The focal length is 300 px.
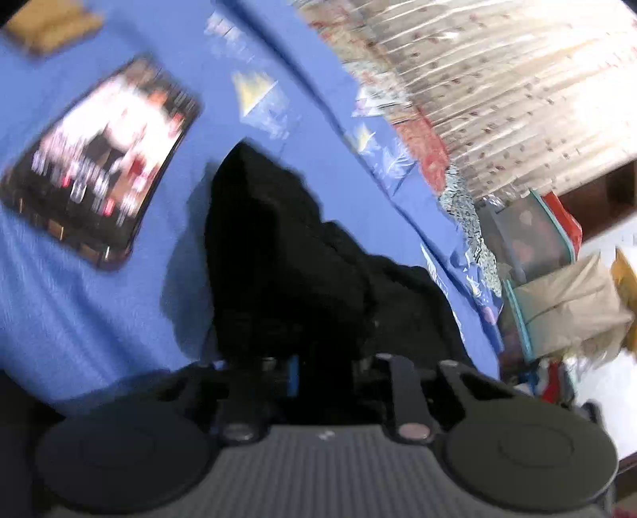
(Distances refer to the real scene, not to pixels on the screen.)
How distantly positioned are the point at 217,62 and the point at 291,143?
4.90 inches

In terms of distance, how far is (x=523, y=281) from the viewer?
103.4 cm

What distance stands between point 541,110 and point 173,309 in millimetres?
1691

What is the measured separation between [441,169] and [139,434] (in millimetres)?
924

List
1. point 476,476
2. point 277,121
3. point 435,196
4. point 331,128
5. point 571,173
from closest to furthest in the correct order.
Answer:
point 476,476 < point 277,121 < point 331,128 < point 435,196 < point 571,173

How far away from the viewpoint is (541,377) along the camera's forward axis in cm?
76.1

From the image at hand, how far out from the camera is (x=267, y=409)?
69 mm

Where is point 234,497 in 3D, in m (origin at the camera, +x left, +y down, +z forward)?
(0.016, 0.039, 0.039)

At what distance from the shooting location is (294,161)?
11.46 inches

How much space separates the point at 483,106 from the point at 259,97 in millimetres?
1323

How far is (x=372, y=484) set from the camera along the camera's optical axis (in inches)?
1.73

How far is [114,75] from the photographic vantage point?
0.371 feet

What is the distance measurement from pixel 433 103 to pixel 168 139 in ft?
4.54

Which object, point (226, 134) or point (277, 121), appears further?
point (277, 121)

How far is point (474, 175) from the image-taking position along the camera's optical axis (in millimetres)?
1384

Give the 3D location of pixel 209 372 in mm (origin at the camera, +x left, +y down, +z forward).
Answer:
(38, 31, 86)

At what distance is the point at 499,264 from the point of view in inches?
45.19

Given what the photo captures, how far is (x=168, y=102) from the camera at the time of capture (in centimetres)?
15.1

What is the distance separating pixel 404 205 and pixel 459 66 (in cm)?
99.7

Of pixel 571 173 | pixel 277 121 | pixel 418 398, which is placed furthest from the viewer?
pixel 571 173

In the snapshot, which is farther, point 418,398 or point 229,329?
point 229,329

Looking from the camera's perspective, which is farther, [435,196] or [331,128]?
[435,196]

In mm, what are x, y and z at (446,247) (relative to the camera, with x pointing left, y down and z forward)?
(-295, -66, 691)
